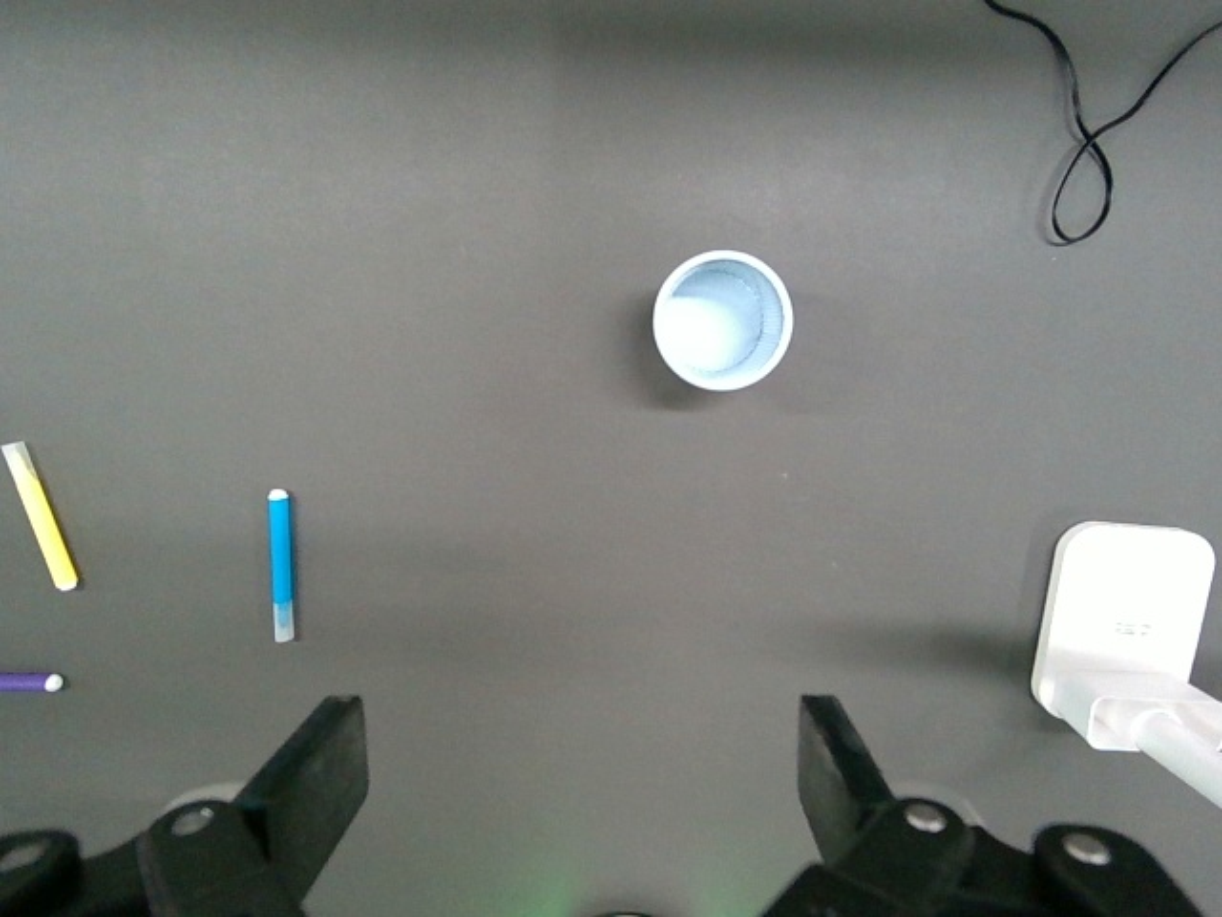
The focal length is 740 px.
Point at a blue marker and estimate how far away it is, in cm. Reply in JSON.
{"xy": [277, 501], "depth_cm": 61.6}
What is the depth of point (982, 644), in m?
0.618
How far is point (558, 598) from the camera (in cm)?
62.9
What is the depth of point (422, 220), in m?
0.575
